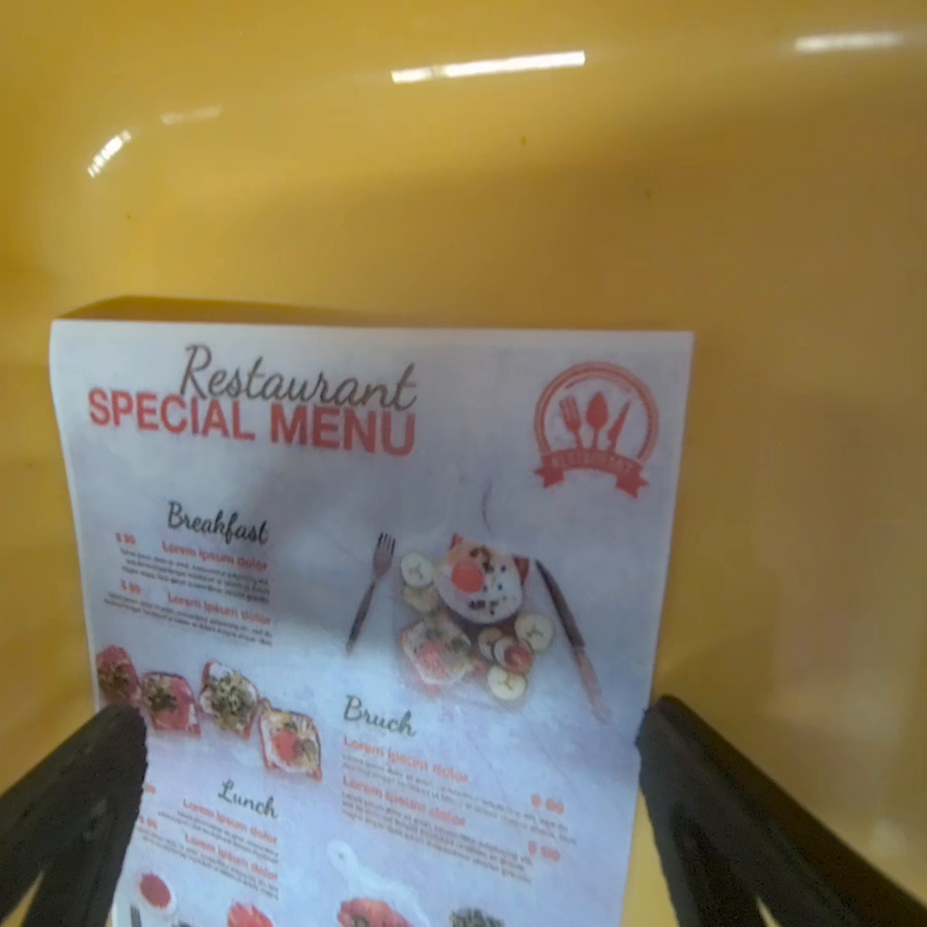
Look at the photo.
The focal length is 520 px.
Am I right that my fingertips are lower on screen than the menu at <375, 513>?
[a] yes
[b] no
[a] yes
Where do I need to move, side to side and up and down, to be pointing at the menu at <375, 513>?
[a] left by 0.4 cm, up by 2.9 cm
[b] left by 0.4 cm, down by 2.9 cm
[a] left by 0.4 cm, up by 2.9 cm
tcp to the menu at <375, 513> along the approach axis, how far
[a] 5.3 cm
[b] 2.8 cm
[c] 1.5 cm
[b] 2.8 cm
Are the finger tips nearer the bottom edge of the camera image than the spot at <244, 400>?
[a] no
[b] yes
[b] yes
